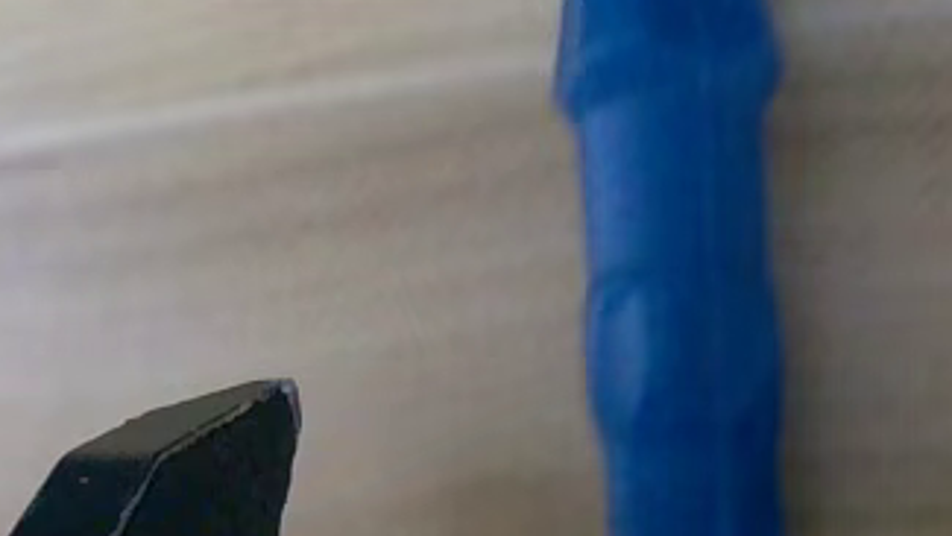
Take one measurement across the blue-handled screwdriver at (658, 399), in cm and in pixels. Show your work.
Real span: about 1.7 cm
Edges: (589, 404), (779, 393)
Span in the image = sqrt((779 - 589)^2 + (404 - 393)^2) = 190 px
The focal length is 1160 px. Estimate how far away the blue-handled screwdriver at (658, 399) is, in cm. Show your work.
Distance from the camera = focal length * real span / span in the image = 1160 * 1.7 / 190 = 10.4 cm
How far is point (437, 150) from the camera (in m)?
0.13
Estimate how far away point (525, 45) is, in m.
0.13
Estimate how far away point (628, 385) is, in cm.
10.1
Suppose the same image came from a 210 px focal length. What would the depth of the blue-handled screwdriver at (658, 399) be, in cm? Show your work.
Distance from the camera = focal length * real span / span in the image = 210 * 1.7 / 190 = 1.9 cm
